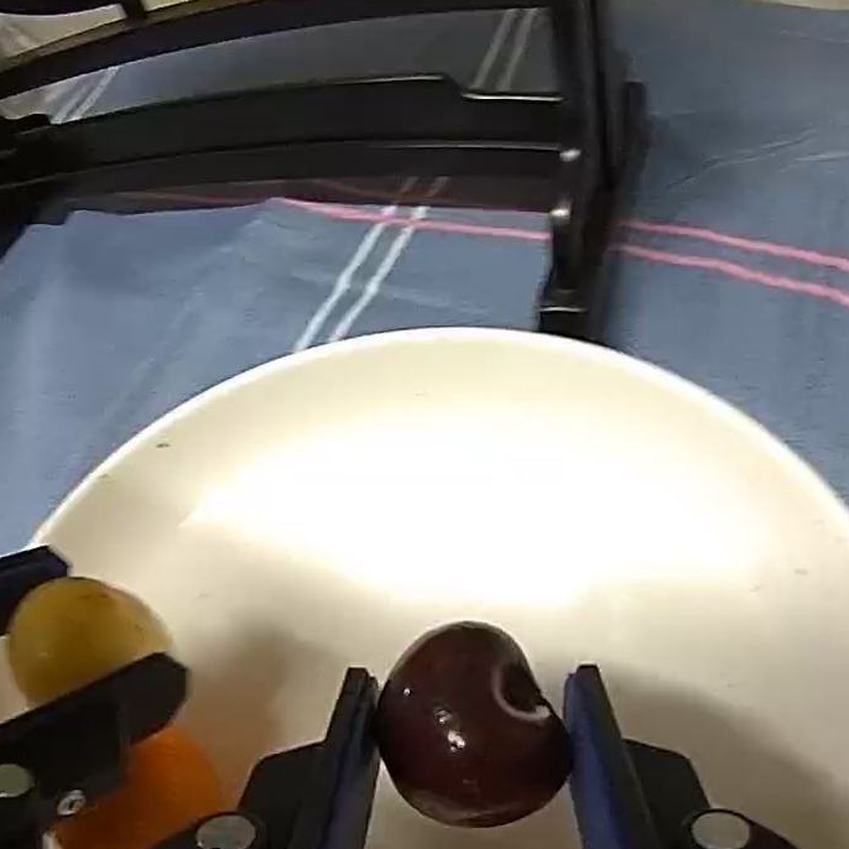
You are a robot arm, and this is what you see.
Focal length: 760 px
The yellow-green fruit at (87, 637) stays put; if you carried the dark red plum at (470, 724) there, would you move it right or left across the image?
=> left
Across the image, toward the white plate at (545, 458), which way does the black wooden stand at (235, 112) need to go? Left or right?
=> right
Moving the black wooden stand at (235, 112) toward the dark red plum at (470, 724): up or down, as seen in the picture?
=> down
